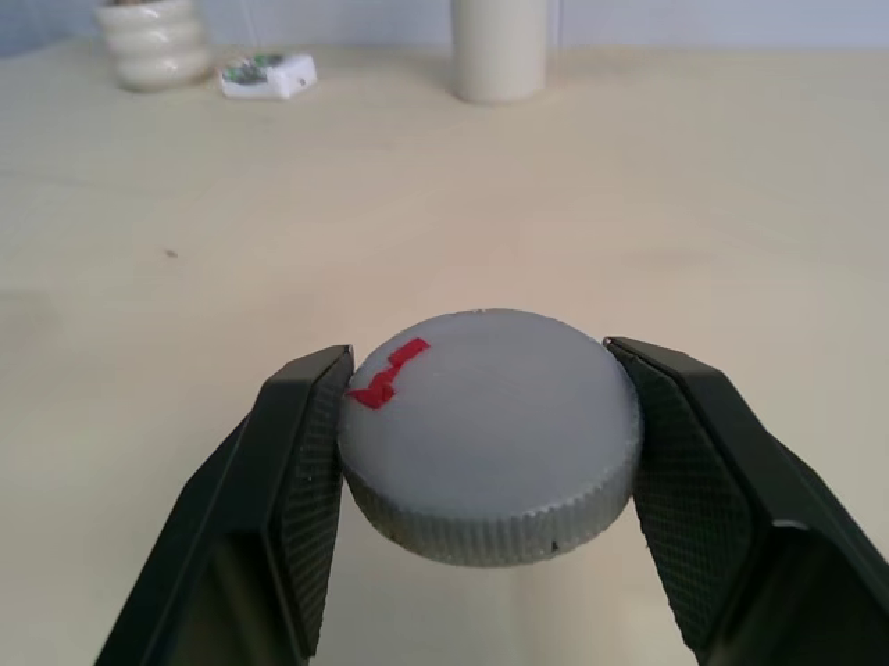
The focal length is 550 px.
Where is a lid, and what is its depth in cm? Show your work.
Pixel: (489, 432)
Edge pixels: (338, 438), (641, 438)
Size in pixels = 641 - 338 = 303 px
Actual size: about 4.4 cm
Depth = focal length * actual size / size in pixels = 550 * 4.4 / 303 = 8.0 cm
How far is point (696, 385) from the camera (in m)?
0.073
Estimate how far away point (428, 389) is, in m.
0.087
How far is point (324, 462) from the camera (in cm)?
7.6
